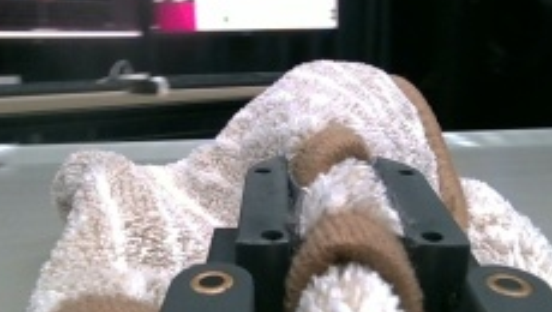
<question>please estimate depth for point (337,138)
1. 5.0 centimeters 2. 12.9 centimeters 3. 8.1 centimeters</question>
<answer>2</answer>
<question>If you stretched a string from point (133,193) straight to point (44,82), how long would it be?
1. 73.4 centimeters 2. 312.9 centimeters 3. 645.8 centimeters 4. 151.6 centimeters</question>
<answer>4</answer>
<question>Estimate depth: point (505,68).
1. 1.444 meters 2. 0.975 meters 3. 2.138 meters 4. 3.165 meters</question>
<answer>1</answer>
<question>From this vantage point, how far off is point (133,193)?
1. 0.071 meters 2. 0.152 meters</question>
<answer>2</answer>
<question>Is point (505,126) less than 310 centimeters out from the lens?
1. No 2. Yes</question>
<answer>2</answer>
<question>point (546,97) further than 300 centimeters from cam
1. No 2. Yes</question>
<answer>1</answer>
